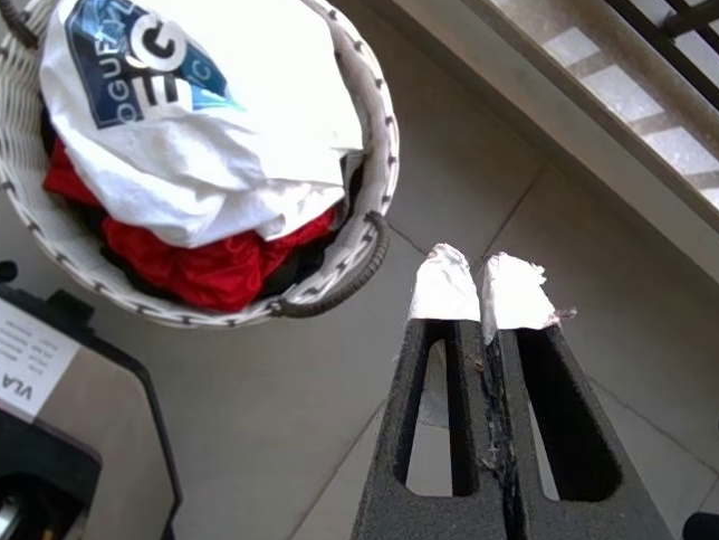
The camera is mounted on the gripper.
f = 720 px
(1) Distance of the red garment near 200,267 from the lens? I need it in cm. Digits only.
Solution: 77.0
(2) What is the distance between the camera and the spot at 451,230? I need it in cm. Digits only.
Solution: 126.2
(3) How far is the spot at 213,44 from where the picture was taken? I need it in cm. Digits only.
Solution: 71.7
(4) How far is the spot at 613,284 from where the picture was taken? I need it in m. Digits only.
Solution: 1.302
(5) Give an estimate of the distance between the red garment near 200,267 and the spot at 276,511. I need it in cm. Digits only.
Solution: 63.6
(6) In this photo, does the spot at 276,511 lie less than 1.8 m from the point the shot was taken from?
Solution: Yes
